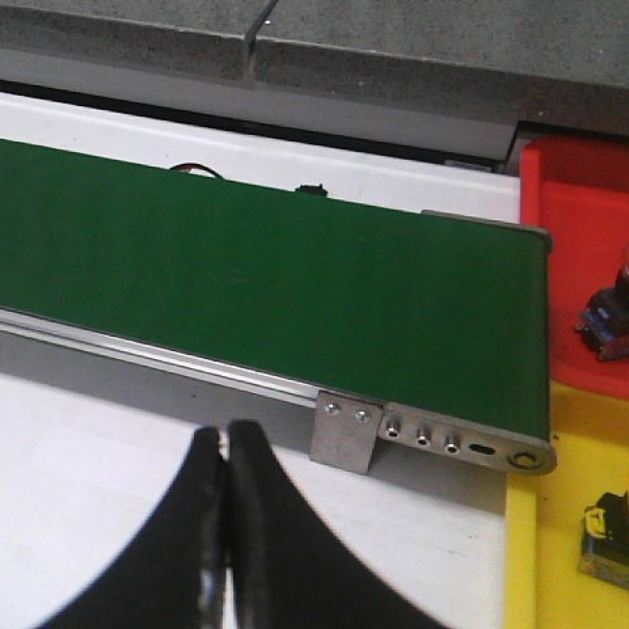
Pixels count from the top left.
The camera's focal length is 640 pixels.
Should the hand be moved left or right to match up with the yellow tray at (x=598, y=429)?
right
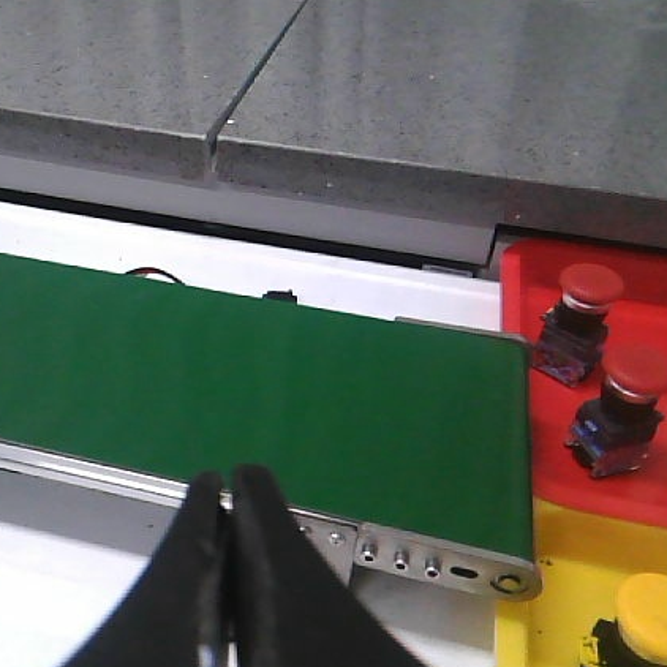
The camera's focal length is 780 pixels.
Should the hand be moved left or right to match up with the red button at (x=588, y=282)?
right
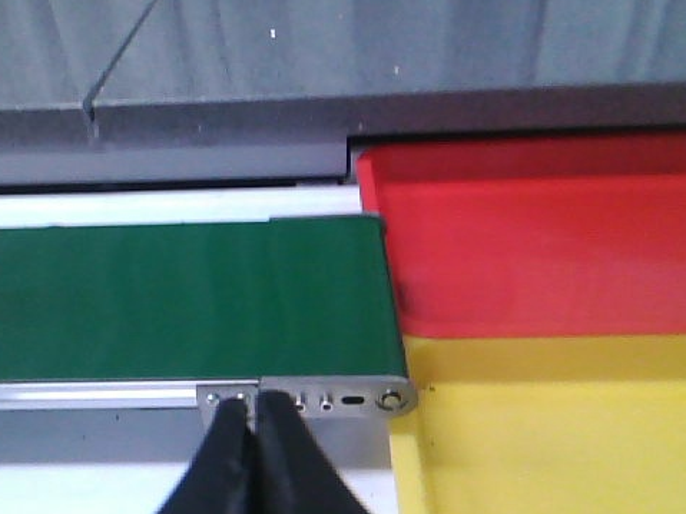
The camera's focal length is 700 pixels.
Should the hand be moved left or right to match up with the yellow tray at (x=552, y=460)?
right
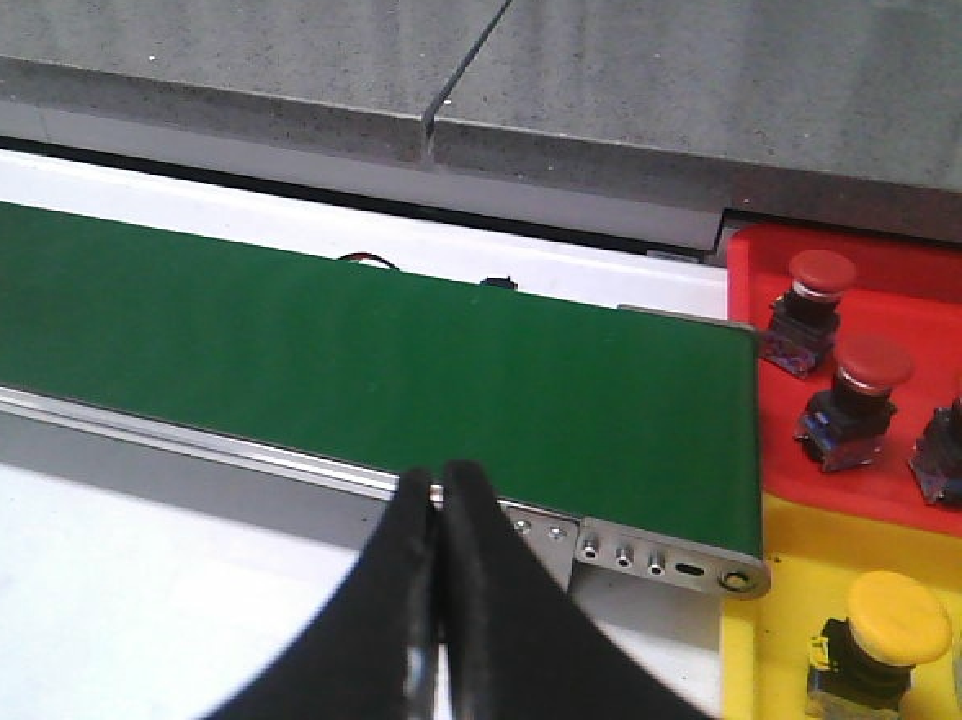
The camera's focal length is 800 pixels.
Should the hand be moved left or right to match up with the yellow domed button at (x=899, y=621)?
right
